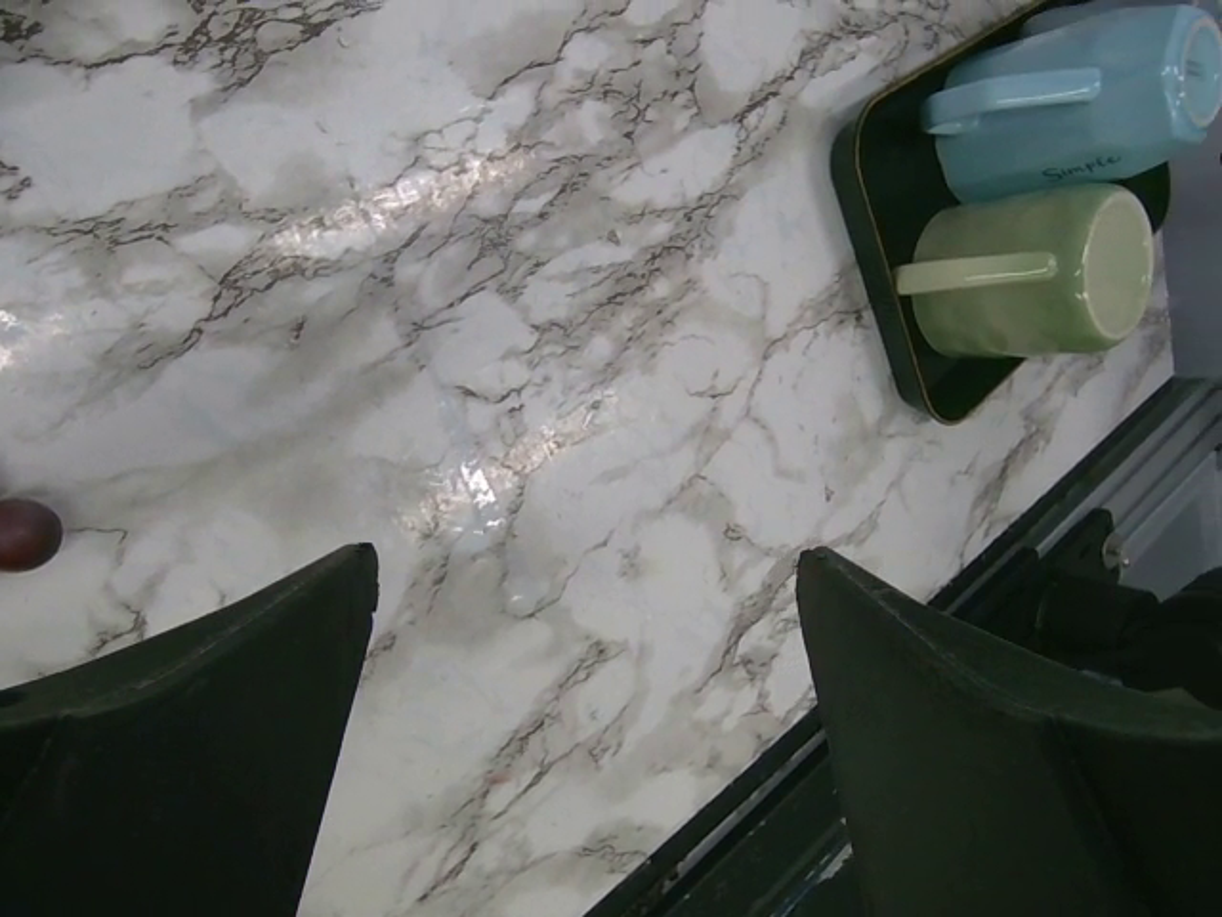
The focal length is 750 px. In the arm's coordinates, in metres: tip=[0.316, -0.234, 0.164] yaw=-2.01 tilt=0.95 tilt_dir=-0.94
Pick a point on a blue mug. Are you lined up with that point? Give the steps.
Blue mug: at (1093, 100)
Spot straight below the gripper: (375, 494)
Error right in the image ~ 0.308 m
Error up in the image ~ 0.173 m
Image right, in the arm's axes = (cos(yaw), sin(yaw)) = (cos(-2.01), sin(-2.01)) = (-0.425, -0.905)
Image up, in the arm's axes = (-sin(yaw), cos(yaw)) = (0.905, -0.425)
Move = error right * image right + error up * image up = 0.308 * (-0.425, -0.905) + 0.173 * (0.905, -0.425) = (0.026, -0.352) m
Target = tip + move = (0.316, -0.234) + (0.026, -0.352) = (0.342, -0.586) m
Length of the move = sqrt(0.026**2 + (-0.352)**2) = 0.353 m
Lined up (within 0.02 m)? 0.353 >= 0.02, so no
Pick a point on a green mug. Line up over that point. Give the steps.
Green mug: at (1045, 272)
Spot straight below the gripper: (375, 494)
Error right in the image ~ 0.291 m
Error up in the image ~ 0.094 m
Image right, in the arm's axes = (cos(yaw), sin(yaw)) = (cos(-2.01), sin(-2.01)) = (-0.425, -0.905)
Image up, in the arm's axes = (-sin(yaw), cos(yaw)) = (0.905, -0.425)
Move = error right * image right + error up * image up = 0.291 * (-0.425, -0.905) + 0.094 * (0.905, -0.425) = (-0.039, -0.303) m
Target = tip + move = (0.316, -0.234) + (-0.039, -0.303) = (0.277, -0.537) m
Length of the move = sqrt((-0.039)**2 + (-0.303)**2) = 0.305 m
Lined up to begin with (within 0.02 m)? 0.305 >= 0.02, so no
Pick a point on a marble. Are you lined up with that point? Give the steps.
Marble: at (478, 287)
Spot straight below the gripper: (375, 494)
Error right in the image ~ 0.040 m
Error up in the image ~ 0.076 m
Image right, in the arm's axes = (cos(yaw), sin(yaw)) = (cos(-2.01), sin(-2.01)) = (-0.425, -0.905)
Image up, in the arm's axes = (-sin(yaw), cos(yaw)) = (0.905, -0.425)
Move = error right * image right + error up * image up = 0.040 * (-0.425, -0.905) + 0.076 * (0.905, -0.425) = (0.052, -0.069) m
Target = tip + move = (0.316, -0.234) + (0.052, -0.069) = (0.368, -0.303) m
Length of the move = sqrt(0.052**2 + (-0.069)**2) = 0.086 m
Lined up (within 0.02 m)? 0.086 >= 0.02, so no
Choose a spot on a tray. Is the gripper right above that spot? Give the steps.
Tray: at (888, 182)
Spot straight below the gripper: (375, 494)
Error right in the image ~ 0.271 m
Error up in the image ~ 0.150 m
Image right, in the arm's axes = (cos(yaw), sin(yaw)) = (cos(-2.01), sin(-2.01)) = (-0.425, -0.905)
Image up, in the arm's axes = (-sin(yaw), cos(yaw)) = (0.905, -0.425)
Move = error right * image right + error up * image up = 0.271 * (-0.425, -0.905) + 0.150 * (0.905, -0.425) = (0.021, -0.309) m
Target = tip + move = (0.316, -0.234) + (0.021, -0.309) = (0.337, -0.543) m
Length of the move = sqrt(0.021**2 + (-0.309)**2) = 0.310 m
Lined up (within 0.02 m)? 0.310 >= 0.02, so no
